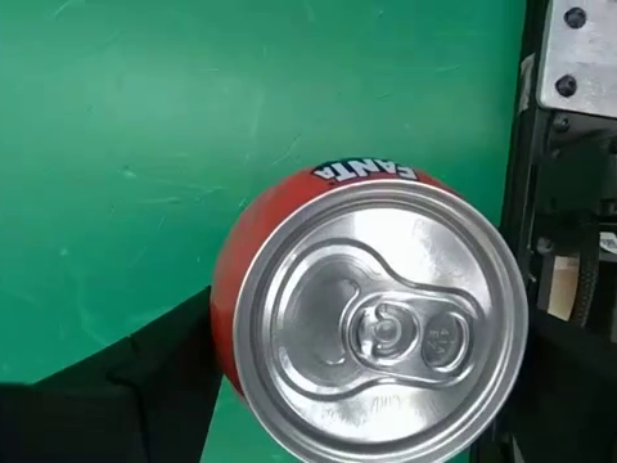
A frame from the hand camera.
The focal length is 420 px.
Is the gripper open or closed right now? Closed around a can
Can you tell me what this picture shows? A red Fanta can with a silver top is seen from above between dark gripper fingers, over a scuffed green surface with some black and metal equipment on the right.
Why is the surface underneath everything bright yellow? The surface is actually green, not yellow.
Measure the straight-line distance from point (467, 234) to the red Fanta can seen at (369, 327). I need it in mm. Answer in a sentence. I get 25 mm.
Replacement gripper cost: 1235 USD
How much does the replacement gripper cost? The replacement gripper costs 1235 USD.
